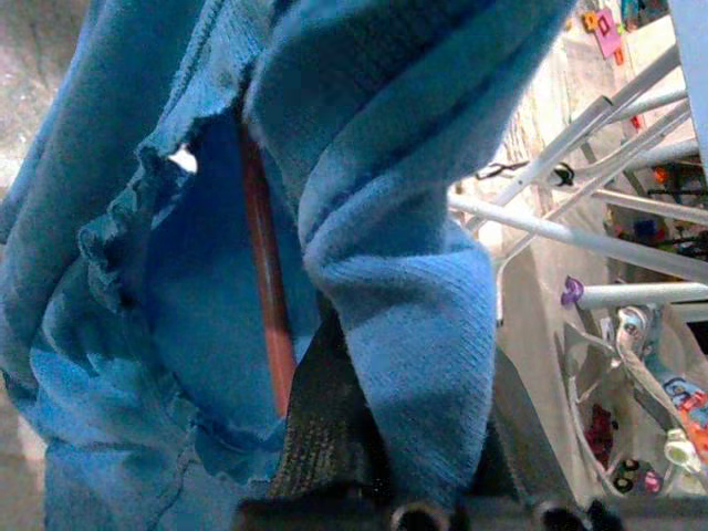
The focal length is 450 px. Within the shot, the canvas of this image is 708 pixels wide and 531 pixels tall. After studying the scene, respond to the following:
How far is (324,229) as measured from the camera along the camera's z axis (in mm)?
59

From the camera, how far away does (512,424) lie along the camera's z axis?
5.9 centimetres

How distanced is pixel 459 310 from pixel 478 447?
0.060 feet

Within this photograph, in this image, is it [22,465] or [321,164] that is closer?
[321,164]

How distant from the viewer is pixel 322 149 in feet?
0.200

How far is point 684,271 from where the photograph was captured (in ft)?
1.752

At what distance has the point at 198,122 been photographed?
0.085m

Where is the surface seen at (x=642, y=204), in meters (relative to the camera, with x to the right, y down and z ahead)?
(0.537, -0.107, 0.831)

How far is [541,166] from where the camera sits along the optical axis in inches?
27.86

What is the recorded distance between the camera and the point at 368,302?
0.192 feet

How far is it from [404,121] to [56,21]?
2.941 ft

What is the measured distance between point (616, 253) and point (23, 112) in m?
0.878

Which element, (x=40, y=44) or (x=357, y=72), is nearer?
(x=357, y=72)

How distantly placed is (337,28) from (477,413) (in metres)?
0.051

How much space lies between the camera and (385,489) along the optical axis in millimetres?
58

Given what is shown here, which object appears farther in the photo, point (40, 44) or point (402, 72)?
point (40, 44)

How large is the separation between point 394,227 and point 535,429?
0.033 metres

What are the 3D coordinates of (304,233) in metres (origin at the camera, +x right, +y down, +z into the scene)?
(-0.007, -0.004, 0.063)

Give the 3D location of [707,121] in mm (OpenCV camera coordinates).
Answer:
(274, -109, 347)

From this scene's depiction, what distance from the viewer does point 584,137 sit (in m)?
0.672

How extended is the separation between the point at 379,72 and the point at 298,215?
0.022m
